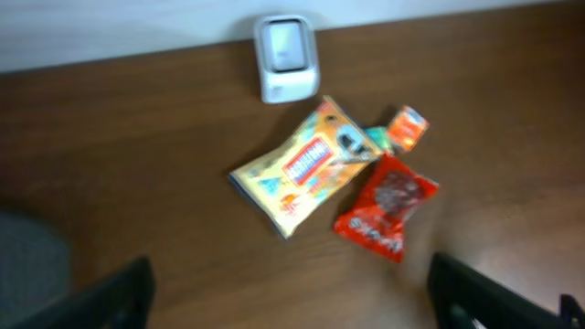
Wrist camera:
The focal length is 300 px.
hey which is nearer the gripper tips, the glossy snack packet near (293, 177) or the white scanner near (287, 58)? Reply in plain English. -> It's the glossy snack packet.
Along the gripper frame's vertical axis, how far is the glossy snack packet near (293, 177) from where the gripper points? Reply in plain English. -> You'd move 15.5 cm down.
